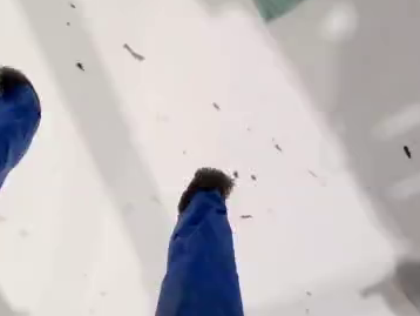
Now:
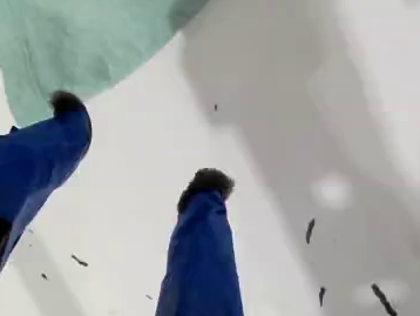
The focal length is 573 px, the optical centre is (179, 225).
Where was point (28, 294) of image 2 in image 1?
[62, 79]
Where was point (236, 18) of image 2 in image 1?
out of view
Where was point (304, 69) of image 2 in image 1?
out of view
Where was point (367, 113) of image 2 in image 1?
out of view
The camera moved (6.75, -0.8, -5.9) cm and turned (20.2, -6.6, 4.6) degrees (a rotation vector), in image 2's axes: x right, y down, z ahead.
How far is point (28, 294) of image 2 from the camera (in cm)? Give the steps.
Same point in image 1: (62, 79)
Lens distortion: small
With the camera's turn undone = (62, 79) rotated by (-20.2, 6.6, -4.6) degrees = (129, 292)
Shift in x = 129 - 28 = 101 px
Pixels from centre = 129 - 179 = -50 px
Depth = (focal length * move right - pixels from centre * move ahead) / shift = (573 * 6.75 - (-50) * (-5.9)) / 101 = (3867.75 - 295) / 101 = 3572.75 / 101 = 35.4 cm
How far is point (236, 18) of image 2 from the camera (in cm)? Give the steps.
Same point in image 1: out of view, so can't triangulate
Estimated depth ~ 23.6 cm
